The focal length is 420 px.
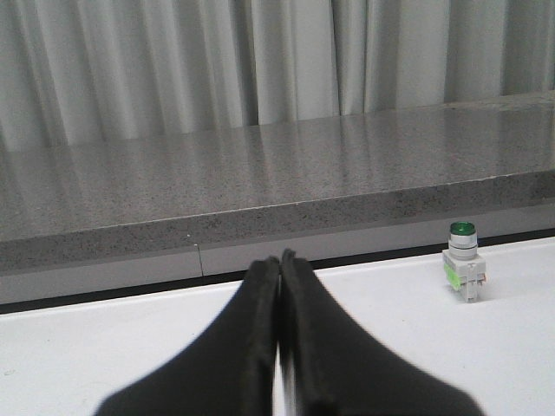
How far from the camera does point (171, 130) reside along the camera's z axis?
44.76 inches

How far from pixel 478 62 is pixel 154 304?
1.064m

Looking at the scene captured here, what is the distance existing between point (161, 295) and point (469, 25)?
105.9cm

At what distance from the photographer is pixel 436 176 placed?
0.552m

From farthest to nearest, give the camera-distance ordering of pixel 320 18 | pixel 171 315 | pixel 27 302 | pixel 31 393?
pixel 320 18, pixel 27 302, pixel 171 315, pixel 31 393

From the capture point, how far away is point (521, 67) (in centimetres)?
117.1

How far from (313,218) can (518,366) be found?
0.840 ft

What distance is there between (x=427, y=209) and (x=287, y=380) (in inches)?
18.70

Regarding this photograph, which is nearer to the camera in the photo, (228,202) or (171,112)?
(228,202)

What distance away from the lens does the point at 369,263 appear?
551 mm

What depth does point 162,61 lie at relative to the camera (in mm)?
1078

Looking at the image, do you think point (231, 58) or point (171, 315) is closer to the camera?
point (171, 315)

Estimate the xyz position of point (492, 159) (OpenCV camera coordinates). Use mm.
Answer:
(297, -41, 595)

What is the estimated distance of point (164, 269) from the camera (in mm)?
544

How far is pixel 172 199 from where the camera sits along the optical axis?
58.3 centimetres

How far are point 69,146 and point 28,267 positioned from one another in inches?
26.31

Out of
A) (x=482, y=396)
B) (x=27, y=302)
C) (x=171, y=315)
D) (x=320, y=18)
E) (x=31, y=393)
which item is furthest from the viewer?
(x=320, y=18)

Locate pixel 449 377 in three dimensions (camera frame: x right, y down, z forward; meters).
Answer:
(0.143, 0.157, 0.358)

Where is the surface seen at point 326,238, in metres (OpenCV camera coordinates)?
(0.062, 0.065, 0.548)

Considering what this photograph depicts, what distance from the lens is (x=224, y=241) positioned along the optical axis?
0.530 meters

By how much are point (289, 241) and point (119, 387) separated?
0.249 meters

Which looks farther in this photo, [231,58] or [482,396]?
[231,58]

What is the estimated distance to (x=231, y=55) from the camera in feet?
3.493
